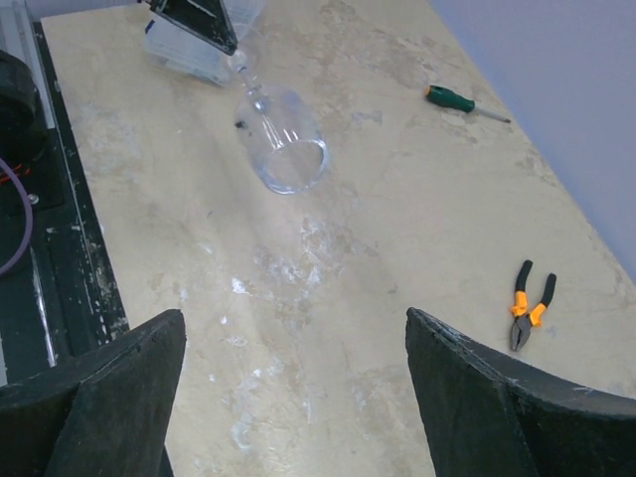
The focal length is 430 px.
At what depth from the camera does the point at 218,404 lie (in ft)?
1.614

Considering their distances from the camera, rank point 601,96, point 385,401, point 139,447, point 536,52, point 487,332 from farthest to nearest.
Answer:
point 536,52, point 601,96, point 487,332, point 385,401, point 139,447

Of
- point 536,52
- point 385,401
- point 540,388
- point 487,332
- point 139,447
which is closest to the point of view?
point 540,388

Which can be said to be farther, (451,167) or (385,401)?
(451,167)

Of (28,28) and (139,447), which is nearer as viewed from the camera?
(139,447)

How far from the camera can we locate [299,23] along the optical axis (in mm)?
783

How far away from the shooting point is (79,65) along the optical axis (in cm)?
65.8

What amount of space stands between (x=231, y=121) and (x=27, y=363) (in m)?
0.423

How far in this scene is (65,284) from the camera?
517mm

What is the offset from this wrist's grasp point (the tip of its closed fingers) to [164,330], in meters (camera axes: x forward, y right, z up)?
(-0.028, -0.036, 0.002)

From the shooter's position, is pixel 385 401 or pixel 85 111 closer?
pixel 385 401

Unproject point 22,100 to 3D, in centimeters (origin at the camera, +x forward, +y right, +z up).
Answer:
(47.9, -33.9, 15.8)

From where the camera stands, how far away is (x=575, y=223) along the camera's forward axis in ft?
2.297

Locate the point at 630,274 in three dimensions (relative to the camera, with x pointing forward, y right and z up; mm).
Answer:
(676, 480, -56)

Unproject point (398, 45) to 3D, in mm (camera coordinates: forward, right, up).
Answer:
(805, 148, 357)

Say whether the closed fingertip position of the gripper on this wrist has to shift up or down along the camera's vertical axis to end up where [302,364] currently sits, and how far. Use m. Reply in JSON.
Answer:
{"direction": "down", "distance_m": 0.127}

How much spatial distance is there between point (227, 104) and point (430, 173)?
0.339m

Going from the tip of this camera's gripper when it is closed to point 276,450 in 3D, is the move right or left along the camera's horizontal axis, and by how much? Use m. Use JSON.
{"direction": "left", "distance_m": 0.040}

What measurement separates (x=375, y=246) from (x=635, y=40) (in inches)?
17.19

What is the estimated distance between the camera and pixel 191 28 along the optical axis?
0.399m

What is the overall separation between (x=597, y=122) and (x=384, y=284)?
410 mm

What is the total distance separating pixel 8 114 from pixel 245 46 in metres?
0.394

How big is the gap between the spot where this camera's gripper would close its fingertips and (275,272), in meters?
0.428

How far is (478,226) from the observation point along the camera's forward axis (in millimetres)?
664

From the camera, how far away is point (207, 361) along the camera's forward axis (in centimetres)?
51.0

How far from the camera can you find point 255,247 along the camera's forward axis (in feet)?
1.910

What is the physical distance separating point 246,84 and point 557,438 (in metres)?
0.711
